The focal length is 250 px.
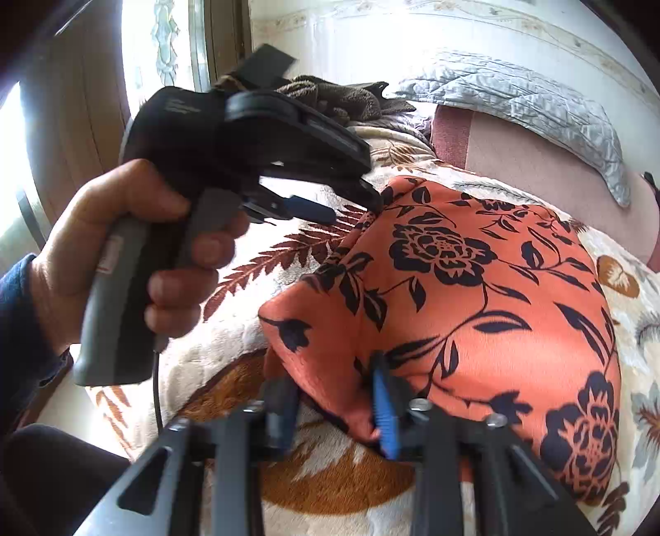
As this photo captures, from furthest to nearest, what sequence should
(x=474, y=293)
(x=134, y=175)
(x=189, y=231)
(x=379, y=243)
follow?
1. (x=379, y=243)
2. (x=474, y=293)
3. (x=189, y=231)
4. (x=134, y=175)

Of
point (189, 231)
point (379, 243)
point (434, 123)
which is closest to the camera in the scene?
point (189, 231)

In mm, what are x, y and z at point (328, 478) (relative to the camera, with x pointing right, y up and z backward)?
(-3, -91, -98)

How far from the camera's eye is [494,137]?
1.354 feet

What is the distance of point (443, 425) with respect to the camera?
0.065 meters

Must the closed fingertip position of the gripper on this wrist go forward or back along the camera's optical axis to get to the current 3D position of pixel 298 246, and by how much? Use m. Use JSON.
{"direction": "forward", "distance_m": 0.093}

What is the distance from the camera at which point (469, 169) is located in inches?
19.34

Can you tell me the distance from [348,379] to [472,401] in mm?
57

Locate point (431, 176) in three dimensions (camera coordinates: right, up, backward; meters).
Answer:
(0.170, 0.200, -0.388)

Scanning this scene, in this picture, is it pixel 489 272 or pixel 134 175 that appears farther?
pixel 489 272

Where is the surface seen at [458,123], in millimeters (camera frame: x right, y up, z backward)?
(296, 399, -454)

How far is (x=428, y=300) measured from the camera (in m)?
0.133

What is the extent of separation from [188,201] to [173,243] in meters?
0.020

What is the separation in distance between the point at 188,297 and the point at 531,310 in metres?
0.178

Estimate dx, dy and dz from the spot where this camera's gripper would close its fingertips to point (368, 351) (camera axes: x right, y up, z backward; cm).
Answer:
(1.5, 0.7, 0.9)

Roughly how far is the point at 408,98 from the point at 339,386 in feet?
1.988

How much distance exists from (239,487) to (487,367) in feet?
0.356

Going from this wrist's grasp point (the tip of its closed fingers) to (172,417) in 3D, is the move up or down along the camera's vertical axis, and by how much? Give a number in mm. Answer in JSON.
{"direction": "down", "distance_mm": 39}

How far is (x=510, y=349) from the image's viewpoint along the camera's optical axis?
99mm

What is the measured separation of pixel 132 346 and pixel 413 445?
0.114m

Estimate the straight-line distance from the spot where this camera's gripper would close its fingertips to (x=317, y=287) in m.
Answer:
0.041

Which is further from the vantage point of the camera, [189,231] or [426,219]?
[426,219]

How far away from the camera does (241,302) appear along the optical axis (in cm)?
17.4

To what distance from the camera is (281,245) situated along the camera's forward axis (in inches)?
8.72

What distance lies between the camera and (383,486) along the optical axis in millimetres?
93

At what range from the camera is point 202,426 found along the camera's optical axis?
0.068 metres

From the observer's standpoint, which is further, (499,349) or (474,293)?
(474,293)
